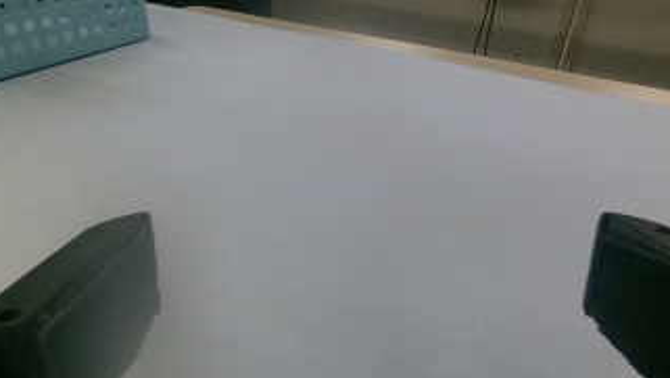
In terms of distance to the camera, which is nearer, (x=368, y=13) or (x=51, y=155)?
(x=51, y=155)

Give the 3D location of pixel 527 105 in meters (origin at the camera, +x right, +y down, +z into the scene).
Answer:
(0.144, -0.063, 0.343)

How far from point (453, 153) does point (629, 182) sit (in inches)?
3.84

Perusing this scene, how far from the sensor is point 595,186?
0.25 m

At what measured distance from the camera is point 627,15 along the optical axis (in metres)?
1.23

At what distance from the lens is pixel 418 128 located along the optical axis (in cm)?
30.8

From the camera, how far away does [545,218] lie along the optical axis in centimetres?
22.8

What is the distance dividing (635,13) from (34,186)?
57.04 inches

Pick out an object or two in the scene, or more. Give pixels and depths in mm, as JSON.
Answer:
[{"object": "basket", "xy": [1, 11], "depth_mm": 352}, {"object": "bare white tabletop", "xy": [357, 189], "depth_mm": 247}]

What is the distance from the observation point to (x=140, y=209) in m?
0.23

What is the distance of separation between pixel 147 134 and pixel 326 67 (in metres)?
0.17

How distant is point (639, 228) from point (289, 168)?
0.20 m

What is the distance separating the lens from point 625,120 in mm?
324

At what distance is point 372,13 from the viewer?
153.7 cm

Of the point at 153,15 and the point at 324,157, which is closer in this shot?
the point at 324,157

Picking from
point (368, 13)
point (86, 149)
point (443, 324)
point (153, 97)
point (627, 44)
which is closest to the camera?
point (443, 324)

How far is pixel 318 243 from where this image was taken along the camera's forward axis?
20.9 cm

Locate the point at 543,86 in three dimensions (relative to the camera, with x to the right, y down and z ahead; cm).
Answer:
(17.2, -8.4, 37.6)
